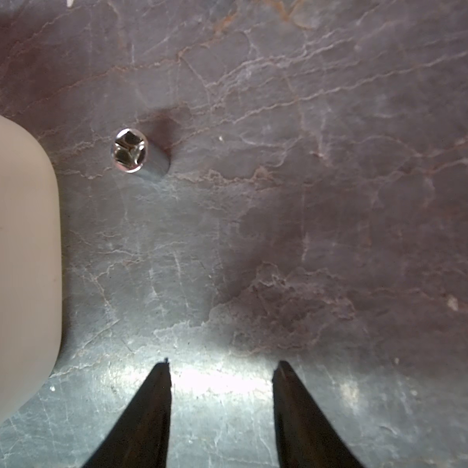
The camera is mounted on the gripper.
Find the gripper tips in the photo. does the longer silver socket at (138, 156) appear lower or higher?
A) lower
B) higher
B
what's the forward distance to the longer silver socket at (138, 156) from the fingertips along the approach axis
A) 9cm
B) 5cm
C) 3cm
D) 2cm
B
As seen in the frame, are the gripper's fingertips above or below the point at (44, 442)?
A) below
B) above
B
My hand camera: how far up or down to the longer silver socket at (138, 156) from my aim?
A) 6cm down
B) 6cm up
B
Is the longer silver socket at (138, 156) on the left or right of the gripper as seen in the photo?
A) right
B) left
B
